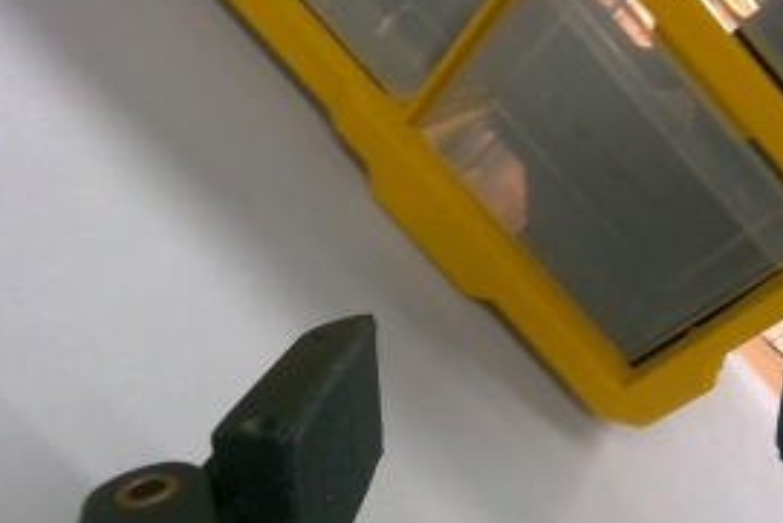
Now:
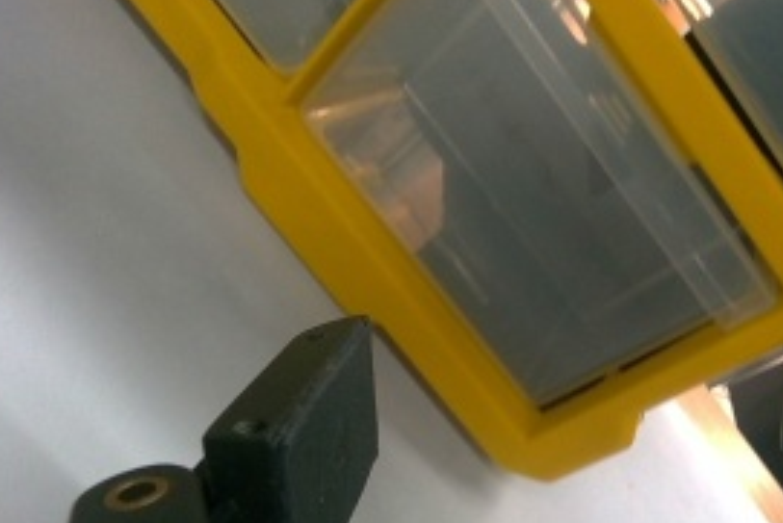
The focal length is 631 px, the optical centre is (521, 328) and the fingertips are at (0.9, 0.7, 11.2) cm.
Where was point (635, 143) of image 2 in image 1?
[700, 125]
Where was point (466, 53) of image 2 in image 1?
[540, 69]
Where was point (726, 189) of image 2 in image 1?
[780, 156]
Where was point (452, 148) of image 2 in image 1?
[534, 150]
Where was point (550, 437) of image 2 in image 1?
[641, 386]
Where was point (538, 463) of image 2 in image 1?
[633, 410]
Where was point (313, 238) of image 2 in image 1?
[433, 233]
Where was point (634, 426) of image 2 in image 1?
[714, 370]
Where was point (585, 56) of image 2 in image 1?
[651, 57]
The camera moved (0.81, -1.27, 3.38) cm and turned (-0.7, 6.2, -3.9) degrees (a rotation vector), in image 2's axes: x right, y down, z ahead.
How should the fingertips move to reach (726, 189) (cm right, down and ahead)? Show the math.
Same point in image 1: (780, 156)
Lens distortion: small
Corrected for the turn = (780, 156) rotated by (0.7, -6.2, 3.9) degrees = (715, 170)
Shift in y = 170 - 189 = -19 px
Pixels from centre = 170 - 328 = -158 px
Depth = (focal length * move down - pixels from centre * move ahead) / shift = (631 * (-1.27) - (-158) * 3.38) / (-19) = (-801.37 - (-534.04)) / (-19) = -267.33 / (-19) = 14.1 cm
Right of the camera = (x - centre x) * depth / focal length = (726 - 521) * 14.1 / 631 = 4.6 cm
Down from the camera = (y - centre y) * depth / focal length = (189 - 328) * 14.1 / 631 = -3.1 cm
Offset = (right, down, depth) - fingertips = (4.6, -3.1, 14.1) - (0.9, 0.7, 11.2) = (3.7, -3.8, 2.9) cm
Would the fingertips close on that exact spot? no
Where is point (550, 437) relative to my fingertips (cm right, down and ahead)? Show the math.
Same point in image 1: (641, 386)
Lens distortion: small
Corrected for the turn = (641, 386) rotated by (0.7, -6.2, 3.9) degrees = (567, 383)
Shift in y = 383 - 437 = -54 px
Pixels from centre = 383 - 328 = 55 px
Depth = (focal length * move down - pixels from centre * move ahead) / shift = (631 * (-1.27) - 55 * 3.38) / (-54) = (-801.37 - 185.9) / (-54) = -987.27 / (-54) = 18.3 cm
Right of the camera = (x - centre x) * depth / focal length = (550 - 521) * 18.3 / 631 = 0.8 cm
Down from the camera = (y - centre y) * depth / focal length = (437 - 328) * 18.3 / 631 = 3.2 cm
Offset = (right, down, depth) - fingertips = (0.8, 3.2, 18.3) - (0.9, 0.7, 11.2) = (-0.1, 2.5, 7.1) cm
Would the fingertips close on that exact spot? no
